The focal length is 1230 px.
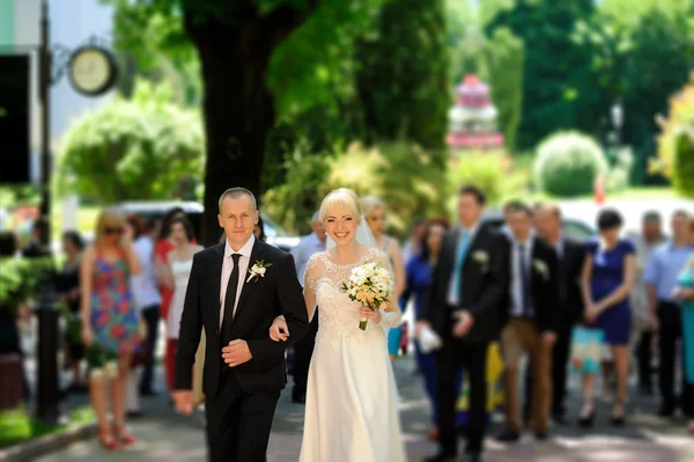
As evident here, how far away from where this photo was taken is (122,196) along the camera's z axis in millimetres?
32219

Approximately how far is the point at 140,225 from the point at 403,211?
9102 millimetres

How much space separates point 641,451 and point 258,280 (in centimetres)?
671

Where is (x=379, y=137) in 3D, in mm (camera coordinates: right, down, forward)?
(764, -2171, 28547)

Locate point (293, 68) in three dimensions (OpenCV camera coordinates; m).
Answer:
(-0.83, -2.51, 19.11)

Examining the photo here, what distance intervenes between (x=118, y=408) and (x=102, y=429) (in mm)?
294

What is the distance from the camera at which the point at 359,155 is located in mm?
18016

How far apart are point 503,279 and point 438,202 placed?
1252cm

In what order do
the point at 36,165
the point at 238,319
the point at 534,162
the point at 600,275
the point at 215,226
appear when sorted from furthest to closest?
the point at 534,162
the point at 36,165
the point at 600,275
the point at 215,226
the point at 238,319

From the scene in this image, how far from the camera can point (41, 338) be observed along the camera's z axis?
11.5m

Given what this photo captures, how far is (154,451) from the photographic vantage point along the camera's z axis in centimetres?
1061

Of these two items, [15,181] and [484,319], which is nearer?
[484,319]

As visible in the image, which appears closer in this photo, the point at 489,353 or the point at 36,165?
the point at 489,353

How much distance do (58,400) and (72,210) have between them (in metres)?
27.4

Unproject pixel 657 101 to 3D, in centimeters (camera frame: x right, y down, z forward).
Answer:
(1924, -803, 7631)

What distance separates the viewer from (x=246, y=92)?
37.8ft

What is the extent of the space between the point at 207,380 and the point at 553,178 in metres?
66.0

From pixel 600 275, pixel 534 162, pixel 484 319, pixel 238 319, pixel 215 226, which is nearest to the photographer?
pixel 238 319

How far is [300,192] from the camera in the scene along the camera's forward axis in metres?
6.57

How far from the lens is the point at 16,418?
1169 cm

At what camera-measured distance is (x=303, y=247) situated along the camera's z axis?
18.1 ft

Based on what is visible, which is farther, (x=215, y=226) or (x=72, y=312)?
(x=72, y=312)

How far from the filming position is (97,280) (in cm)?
1010
